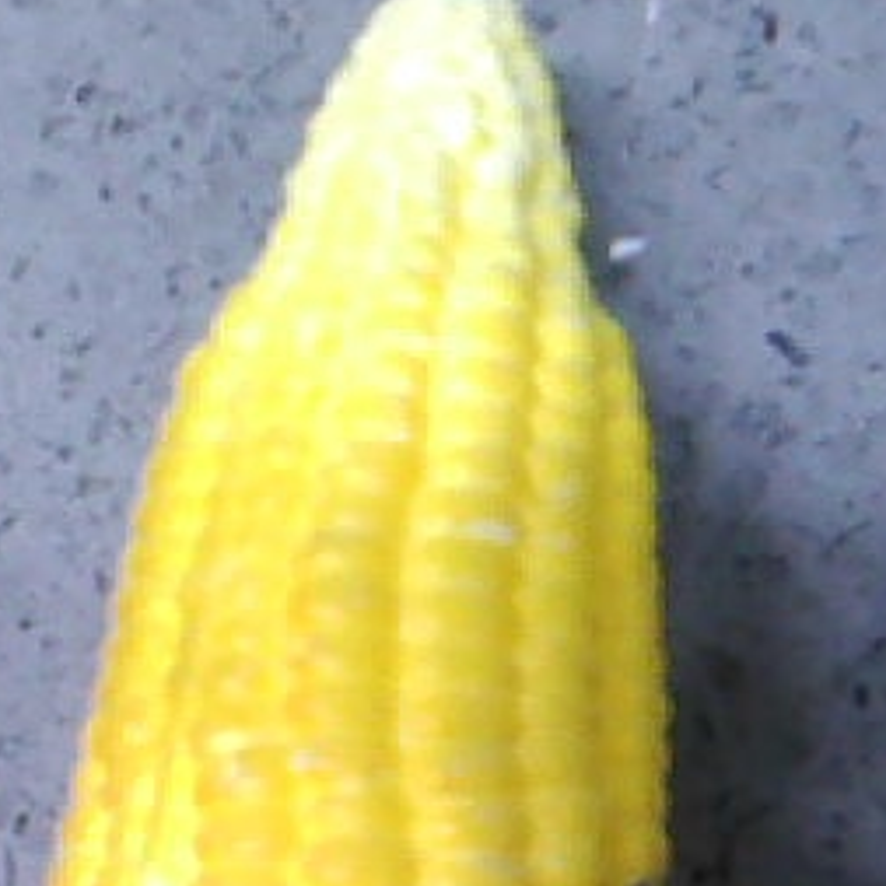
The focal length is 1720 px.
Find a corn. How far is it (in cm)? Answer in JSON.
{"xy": [362, 831], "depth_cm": 10.7}
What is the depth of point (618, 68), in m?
0.173
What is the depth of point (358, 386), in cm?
12.4
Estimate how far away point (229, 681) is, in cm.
11.4
